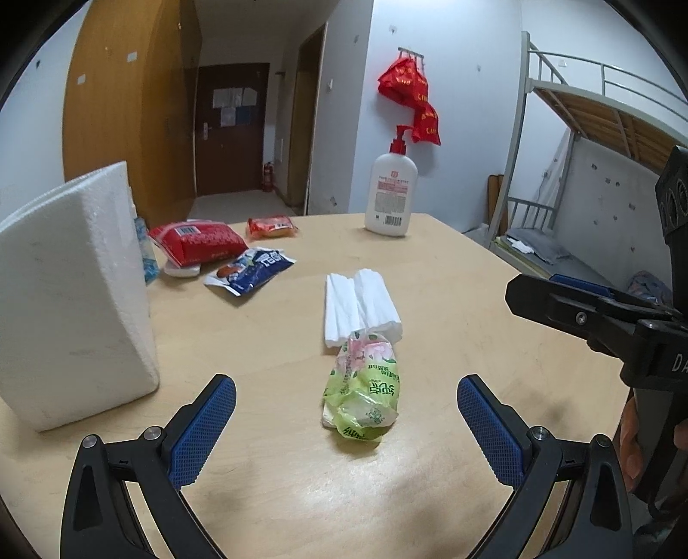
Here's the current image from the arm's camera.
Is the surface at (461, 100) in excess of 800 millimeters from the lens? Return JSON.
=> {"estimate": true}
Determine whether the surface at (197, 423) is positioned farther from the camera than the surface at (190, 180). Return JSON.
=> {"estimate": false}
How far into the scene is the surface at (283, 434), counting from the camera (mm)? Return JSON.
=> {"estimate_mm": 158}
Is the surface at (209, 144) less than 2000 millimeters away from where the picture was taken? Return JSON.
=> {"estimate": false}
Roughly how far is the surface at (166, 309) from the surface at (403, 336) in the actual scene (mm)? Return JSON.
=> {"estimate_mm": 254}
